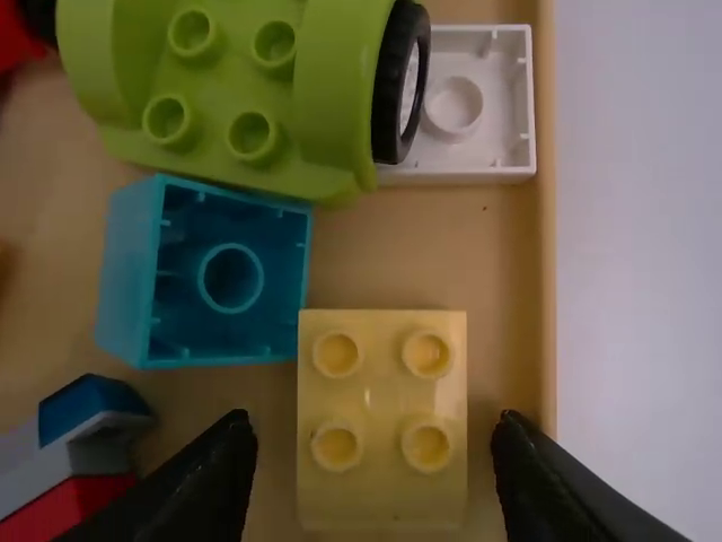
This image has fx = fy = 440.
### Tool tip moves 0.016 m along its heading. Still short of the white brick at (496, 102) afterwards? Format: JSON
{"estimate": true}

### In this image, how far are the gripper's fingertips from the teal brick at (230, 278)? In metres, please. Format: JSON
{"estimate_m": 0.045}

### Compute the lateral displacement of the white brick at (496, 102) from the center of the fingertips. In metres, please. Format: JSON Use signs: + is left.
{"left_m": -0.027}

